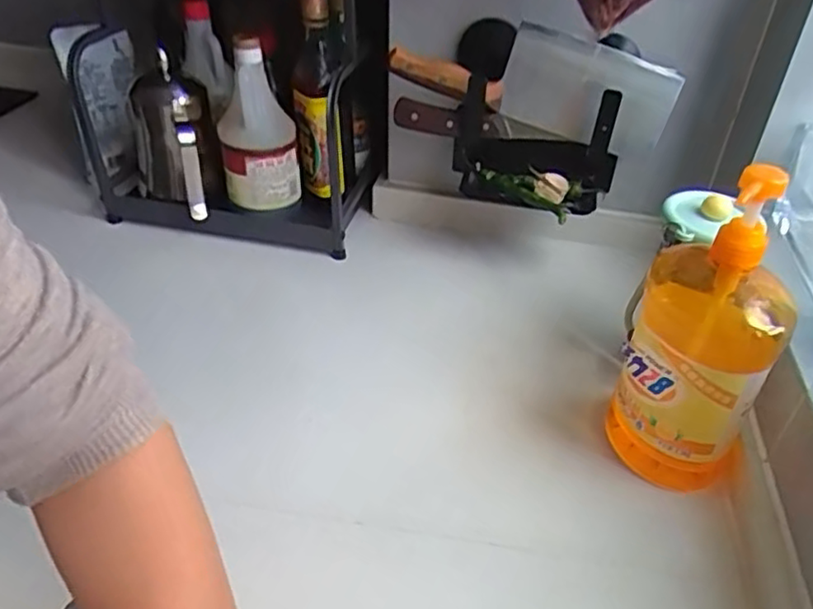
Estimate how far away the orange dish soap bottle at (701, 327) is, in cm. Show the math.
Edge pixels: (777, 166), (651, 483)
Real size ~ 27.5 cm
Size in the image = sqrt((777 - 651)**2 + (483 - 166)**2) = 341 px
Focal length ~ 650 px
Distance = focal length * real size / size in the image = 650 * 27.5 / 341 = 52.4 cm
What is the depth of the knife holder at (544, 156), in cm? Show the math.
Edge pixels: (499, 18), (499, 202)
Real size ~ 21.0 cm
Size in the image = 202 - 18 = 184 px
Distance = focal length * real size / size in the image = 650 * 21.0 / 184 = 74.2 cm
